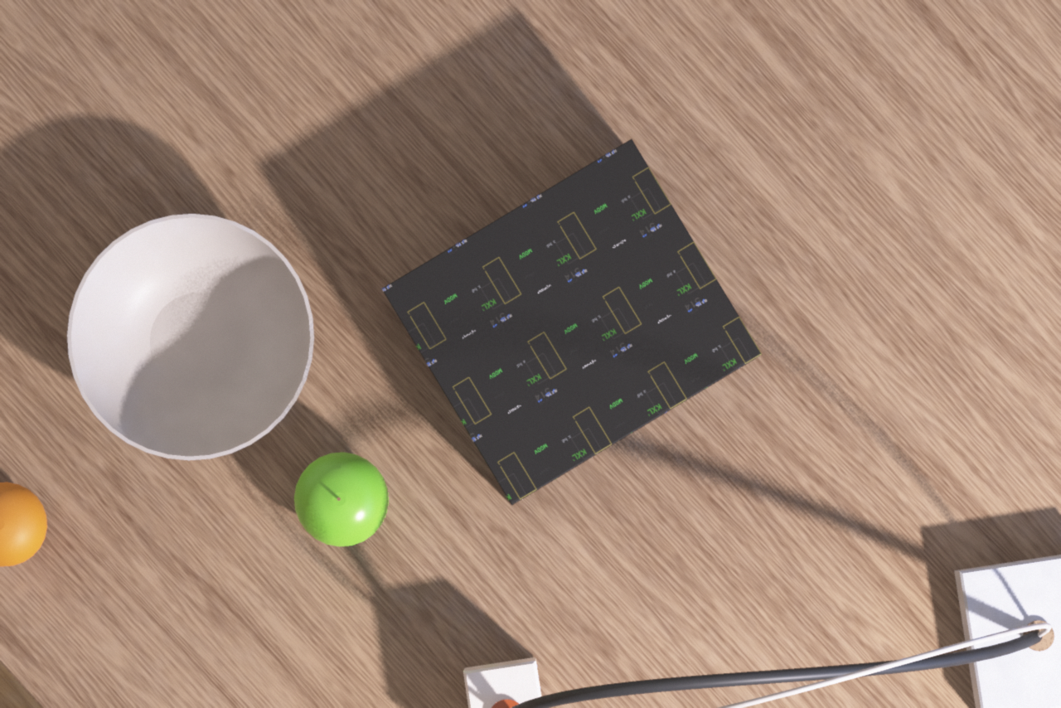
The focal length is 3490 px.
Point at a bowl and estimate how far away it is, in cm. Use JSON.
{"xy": [191, 337], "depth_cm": 280.2}
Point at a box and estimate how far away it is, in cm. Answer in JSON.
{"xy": [571, 322], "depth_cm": 271.6}
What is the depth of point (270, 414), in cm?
275.9
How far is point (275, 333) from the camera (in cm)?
279.1
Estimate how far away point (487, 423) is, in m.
2.712
